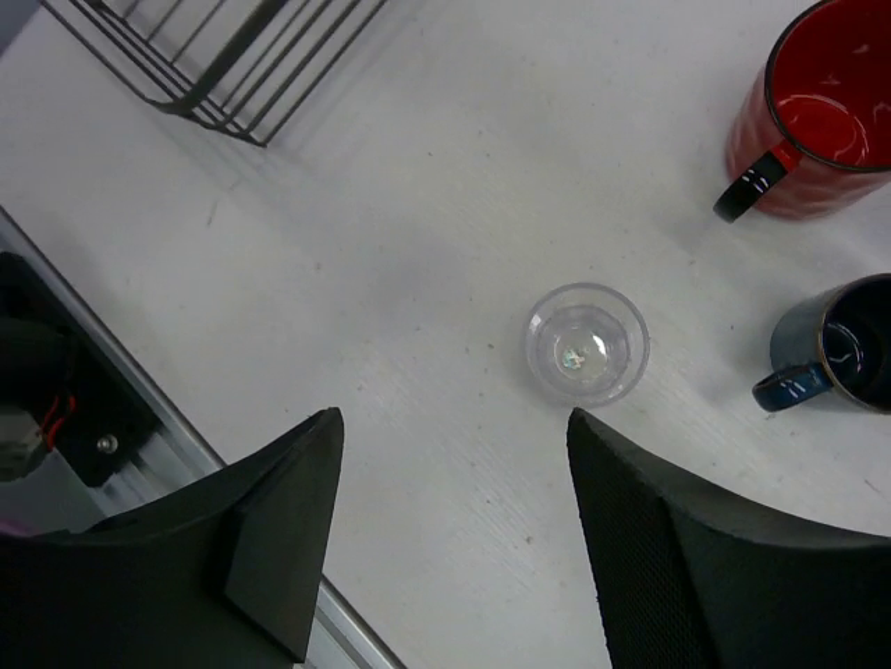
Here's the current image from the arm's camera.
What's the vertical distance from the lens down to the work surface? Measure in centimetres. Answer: 35 cm.
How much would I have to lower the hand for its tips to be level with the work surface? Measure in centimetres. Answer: 20 cm.
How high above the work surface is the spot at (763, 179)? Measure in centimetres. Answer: 8 cm.
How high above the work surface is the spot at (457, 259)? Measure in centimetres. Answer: 0 cm.
